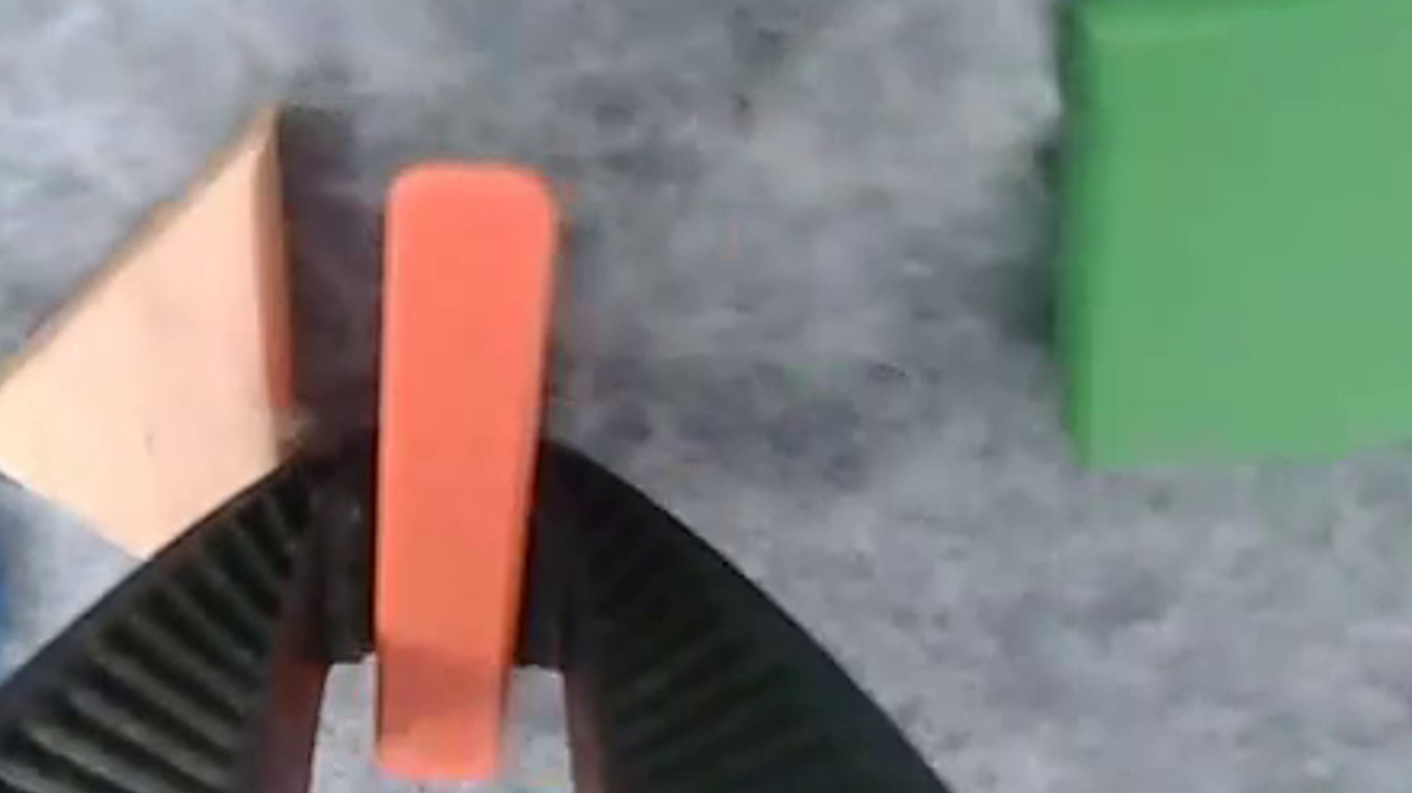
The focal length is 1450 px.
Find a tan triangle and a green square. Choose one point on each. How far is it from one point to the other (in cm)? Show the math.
Tan triangle: at (155, 386), depth ≈ 10.9 cm
Green square: at (1301, 194), depth ≈ 9.4 cm
Difference in the image plane ≈ 7.8 cm
Depth difference = 10.9 - 9.4 = 1.5 cm
Distance = √(difference in the image plane² + depth difference²) = √(7.8² + 1.5²) = 7.9 cm
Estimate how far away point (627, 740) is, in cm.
9.2
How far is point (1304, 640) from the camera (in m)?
0.125
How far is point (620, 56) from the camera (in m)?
0.101
